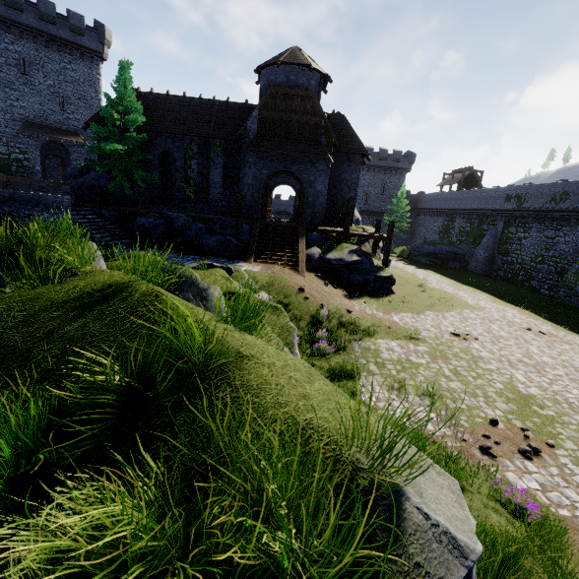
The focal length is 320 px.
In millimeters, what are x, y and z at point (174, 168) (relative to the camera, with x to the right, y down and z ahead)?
(-9207, -9722, 25135)

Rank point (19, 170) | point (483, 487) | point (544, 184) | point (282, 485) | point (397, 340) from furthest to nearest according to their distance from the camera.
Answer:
point (19, 170) → point (544, 184) → point (397, 340) → point (483, 487) → point (282, 485)

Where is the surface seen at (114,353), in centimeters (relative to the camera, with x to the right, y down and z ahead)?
(-190, 68, 345)

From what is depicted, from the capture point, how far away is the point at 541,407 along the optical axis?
32.4 feet

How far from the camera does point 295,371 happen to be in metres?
3.73

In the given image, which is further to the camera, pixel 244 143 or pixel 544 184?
pixel 544 184

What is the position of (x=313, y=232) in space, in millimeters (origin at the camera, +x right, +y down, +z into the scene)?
(1653, -3908, 21467)

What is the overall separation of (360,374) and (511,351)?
821cm

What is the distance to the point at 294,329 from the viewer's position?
1009 centimetres

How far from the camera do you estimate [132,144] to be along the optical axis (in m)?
23.0

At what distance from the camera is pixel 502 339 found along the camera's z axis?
1550 centimetres

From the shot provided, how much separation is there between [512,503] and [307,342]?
797cm

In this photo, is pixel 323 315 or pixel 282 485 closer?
pixel 282 485

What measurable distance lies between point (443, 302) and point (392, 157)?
42206 mm

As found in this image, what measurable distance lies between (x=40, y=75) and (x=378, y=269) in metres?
39.4

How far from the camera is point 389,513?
240 centimetres

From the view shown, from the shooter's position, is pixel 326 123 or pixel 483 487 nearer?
pixel 483 487

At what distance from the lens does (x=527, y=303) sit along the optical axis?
24.0 meters

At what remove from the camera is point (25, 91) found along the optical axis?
31.6 meters

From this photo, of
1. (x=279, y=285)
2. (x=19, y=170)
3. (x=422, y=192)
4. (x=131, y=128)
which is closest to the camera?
(x=279, y=285)

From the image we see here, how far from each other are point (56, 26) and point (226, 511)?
47.1m

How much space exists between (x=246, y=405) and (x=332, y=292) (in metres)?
14.5

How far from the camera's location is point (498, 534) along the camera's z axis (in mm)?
4810
